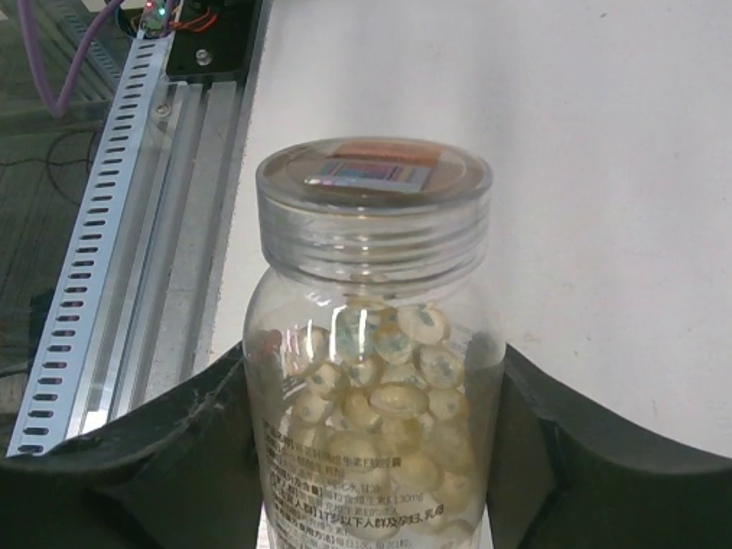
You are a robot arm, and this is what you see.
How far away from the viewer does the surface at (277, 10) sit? ~486 mm
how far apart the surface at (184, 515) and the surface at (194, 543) ~7 mm
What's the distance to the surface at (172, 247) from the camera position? ~408 mm
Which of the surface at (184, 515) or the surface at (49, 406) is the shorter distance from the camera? The surface at (184, 515)
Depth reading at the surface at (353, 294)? ~86 mm
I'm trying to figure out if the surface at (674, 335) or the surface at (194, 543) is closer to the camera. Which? The surface at (194, 543)
